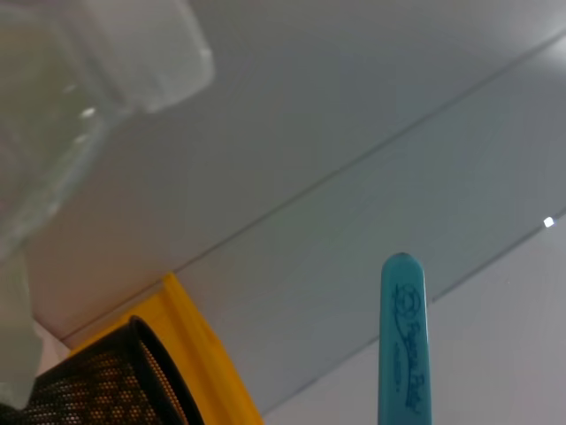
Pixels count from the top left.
the spot at (36, 352)/the spot at (467, 54) farther from lens: spot at (467, 54)
farther of the spot at (88, 227) and the spot at (59, 23): spot at (88, 227)
point-to-point distance the spot at (181, 319)–the spot at (461, 218) (centimetres): 44.4
the spot at (181, 319) distance to camera (centimetres): 47.1
the spot at (467, 54) distance from the spot at (88, 227) (centimetres): 39.7
dist the spot at (59, 23) to the spot at (36, 352) (centimetres): 20.5
